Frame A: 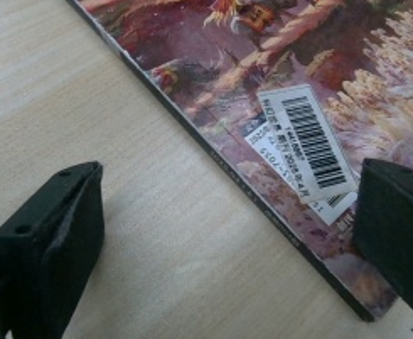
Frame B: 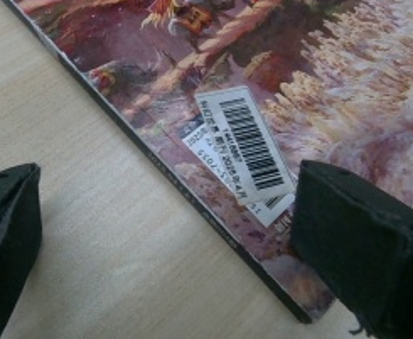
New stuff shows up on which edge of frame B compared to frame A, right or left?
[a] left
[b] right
[b] right

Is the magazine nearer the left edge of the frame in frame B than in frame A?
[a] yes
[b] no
[a] yes

